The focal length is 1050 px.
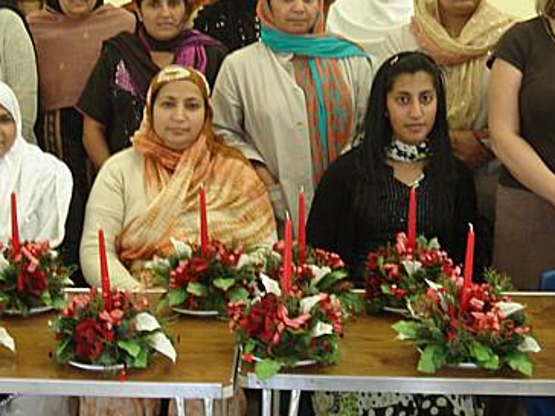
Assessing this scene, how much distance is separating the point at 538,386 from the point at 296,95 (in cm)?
166

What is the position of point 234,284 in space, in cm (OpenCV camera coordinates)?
(-10, 18, 249)

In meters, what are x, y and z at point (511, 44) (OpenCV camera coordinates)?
(0.70, -0.49, 3.16)

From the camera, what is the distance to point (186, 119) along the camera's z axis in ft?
10.2

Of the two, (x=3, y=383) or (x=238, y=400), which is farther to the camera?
(x=238, y=400)

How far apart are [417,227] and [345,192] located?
0.75ft

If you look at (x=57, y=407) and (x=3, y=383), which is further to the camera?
(x=57, y=407)

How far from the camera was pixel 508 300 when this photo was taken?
2.48 m

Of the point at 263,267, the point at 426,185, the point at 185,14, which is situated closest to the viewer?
the point at 263,267

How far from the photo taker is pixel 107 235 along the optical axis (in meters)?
3.04

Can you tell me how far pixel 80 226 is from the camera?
3237 mm

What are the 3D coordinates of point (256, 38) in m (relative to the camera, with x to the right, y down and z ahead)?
(-0.08, -0.66, 4.09)

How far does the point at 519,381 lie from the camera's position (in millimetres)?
2068

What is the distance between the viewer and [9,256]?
255cm

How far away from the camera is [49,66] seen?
152 inches

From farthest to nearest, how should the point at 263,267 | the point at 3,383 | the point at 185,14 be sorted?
the point at 185,14, the point at 263,267, the point at 3,383

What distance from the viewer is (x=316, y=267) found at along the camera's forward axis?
2.42 meters

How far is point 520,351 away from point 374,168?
1.02 m

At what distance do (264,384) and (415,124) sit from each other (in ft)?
3.90

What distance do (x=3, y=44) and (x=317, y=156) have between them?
46.4 inches

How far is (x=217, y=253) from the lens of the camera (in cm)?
254

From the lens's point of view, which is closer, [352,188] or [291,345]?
[291,345]

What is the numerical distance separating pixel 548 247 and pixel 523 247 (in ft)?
0.24
